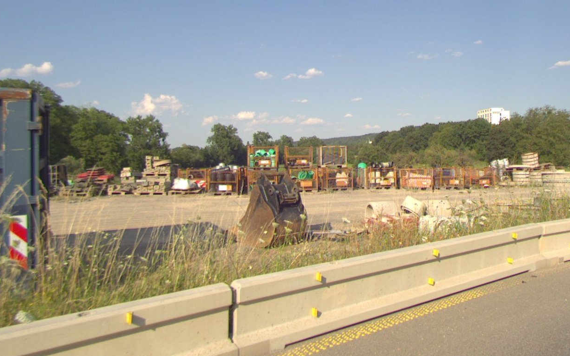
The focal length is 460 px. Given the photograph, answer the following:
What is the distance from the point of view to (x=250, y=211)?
8282mm

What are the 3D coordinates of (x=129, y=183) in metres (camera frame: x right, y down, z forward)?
(-6.49, 0.20, 20.31)

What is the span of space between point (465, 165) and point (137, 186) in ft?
46.9

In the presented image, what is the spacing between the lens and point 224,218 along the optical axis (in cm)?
1158

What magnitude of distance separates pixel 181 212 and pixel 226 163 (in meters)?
8.11

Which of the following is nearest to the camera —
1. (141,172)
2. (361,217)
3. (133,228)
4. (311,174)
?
(133,228)

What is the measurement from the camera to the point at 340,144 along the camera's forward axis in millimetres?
20886

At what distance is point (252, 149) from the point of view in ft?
66.9

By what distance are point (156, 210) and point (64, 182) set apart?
8.65 m

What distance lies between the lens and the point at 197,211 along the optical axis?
13289 mm

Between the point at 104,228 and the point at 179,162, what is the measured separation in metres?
11.6

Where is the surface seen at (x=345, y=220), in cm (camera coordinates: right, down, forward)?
(142, 95, 1071)

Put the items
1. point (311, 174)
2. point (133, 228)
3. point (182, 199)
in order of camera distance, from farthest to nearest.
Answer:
point (311, 174)
point (182, 199)
point (133, 228)

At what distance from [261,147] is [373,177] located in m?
5.10

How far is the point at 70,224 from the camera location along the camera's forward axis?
37.0 feet

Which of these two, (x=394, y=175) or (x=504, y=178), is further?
(x=504, y=178)

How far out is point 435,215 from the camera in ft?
27.7

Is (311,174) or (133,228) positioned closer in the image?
(133,228)

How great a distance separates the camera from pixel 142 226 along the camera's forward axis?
10.6 m

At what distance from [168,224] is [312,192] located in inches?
368

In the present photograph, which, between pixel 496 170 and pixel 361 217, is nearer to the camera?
pixel 361 217

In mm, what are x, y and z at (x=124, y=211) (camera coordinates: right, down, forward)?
(-4393, 882, 13346)

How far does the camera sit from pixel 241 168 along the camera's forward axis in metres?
20.2
